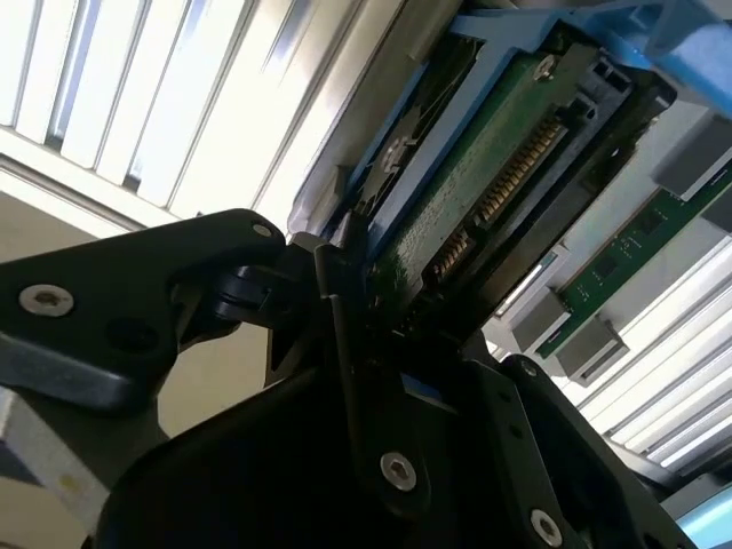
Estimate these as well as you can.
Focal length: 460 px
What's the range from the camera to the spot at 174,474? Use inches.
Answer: Its depth is about 2.3 inches.
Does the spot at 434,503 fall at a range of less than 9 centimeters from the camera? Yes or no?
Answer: Yes
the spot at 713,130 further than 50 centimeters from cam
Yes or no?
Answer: No
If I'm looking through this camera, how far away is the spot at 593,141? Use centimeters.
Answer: The camera is 8.6 centimeters from the spot at 593,141.
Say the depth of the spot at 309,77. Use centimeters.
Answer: The spot at 309,77 sits about 21.0 centimeters away.
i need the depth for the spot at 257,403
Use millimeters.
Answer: 76 millimeters or so.
